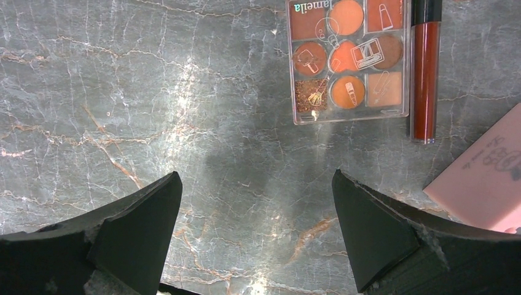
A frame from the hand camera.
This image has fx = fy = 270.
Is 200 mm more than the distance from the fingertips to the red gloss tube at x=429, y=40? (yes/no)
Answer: Yes.
